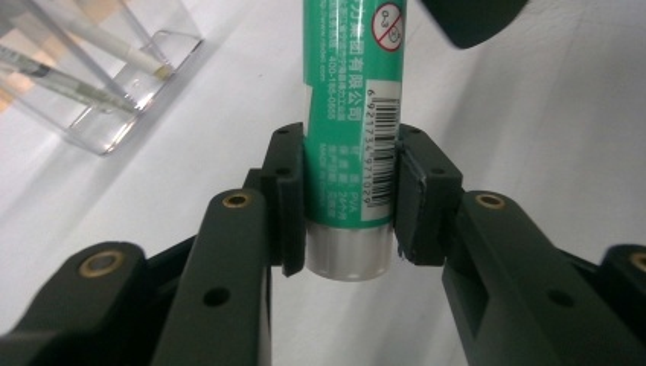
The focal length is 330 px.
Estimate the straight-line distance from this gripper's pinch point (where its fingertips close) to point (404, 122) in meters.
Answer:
0.101

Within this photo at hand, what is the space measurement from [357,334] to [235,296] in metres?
0.110

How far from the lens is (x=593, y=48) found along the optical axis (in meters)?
0.191

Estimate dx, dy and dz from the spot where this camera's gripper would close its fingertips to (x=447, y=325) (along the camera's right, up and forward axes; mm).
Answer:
(48, -65, 31)

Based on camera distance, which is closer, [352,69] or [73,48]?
[352,69]

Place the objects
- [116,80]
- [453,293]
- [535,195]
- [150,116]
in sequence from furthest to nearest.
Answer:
[150,116] → [116,80] → [535,195] → [453,293]

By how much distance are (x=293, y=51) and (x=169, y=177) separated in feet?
0.413

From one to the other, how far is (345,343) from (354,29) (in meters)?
0.125

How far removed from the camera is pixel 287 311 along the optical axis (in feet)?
0.511

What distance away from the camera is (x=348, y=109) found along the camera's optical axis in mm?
88

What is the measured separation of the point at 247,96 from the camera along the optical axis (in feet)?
0.759

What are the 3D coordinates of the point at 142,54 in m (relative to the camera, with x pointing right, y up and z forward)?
(-0.127, 0.091, 0.231)

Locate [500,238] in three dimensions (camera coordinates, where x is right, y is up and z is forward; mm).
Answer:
(36, -11, 66)

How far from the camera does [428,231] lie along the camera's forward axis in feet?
0.280

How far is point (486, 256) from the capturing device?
0.064 m

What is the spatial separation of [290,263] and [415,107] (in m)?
0.143

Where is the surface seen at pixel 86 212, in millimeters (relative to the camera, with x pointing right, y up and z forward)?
(-153, -19, 212)

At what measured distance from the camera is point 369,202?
0.095m

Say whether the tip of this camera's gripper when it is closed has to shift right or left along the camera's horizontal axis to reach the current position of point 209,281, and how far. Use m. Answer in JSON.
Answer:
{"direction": "left", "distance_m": 0.023}

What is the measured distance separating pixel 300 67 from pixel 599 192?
18.7cm

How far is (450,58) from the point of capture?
210 millimetres

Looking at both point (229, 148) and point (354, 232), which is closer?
point (354, 232)

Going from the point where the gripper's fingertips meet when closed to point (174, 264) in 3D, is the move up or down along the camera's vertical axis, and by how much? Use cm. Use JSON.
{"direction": "down", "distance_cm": 2.2}

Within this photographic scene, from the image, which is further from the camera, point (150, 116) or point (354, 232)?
point (150, 116)

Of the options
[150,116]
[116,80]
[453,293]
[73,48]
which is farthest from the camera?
[150,116]

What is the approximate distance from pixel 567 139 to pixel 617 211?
0.136 ft

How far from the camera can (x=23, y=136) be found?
265 mm
